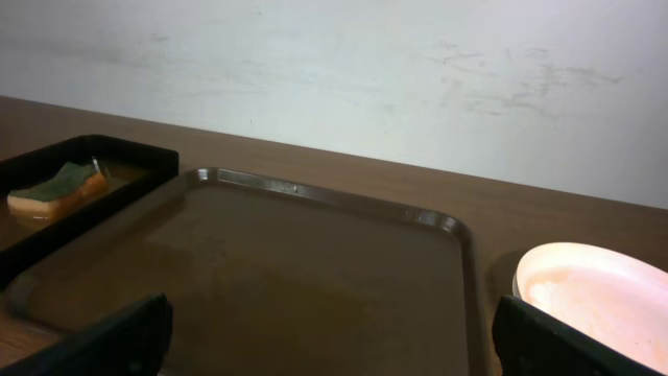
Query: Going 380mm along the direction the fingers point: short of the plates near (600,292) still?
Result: no
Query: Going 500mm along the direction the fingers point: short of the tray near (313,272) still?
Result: no
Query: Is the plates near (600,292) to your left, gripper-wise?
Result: no
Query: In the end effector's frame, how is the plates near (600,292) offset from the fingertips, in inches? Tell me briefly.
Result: Move the gripper 10.8in right, 6.7in down and 7.7in forward.
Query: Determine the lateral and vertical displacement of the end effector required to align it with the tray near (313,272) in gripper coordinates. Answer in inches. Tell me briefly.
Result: Move 0.8in left and 6.2in down.
